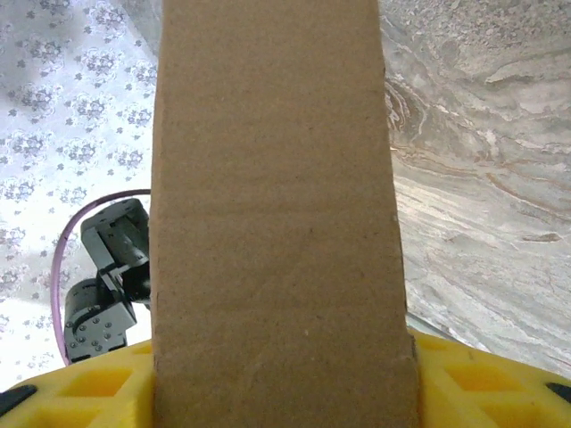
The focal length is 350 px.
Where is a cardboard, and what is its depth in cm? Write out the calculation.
Position in the image: (280, 329)
Endpoints: (152, 214), (396, 214)
Apparent size = 396 − 152 = 244 px
True size ≈ 5.0 cm
Depth = focal length × true size ÷ apparent size = 350 × 5.0 ÷ 244 = 7.2 cm
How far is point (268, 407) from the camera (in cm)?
6.6
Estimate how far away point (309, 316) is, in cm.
6.8
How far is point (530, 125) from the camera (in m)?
0.17
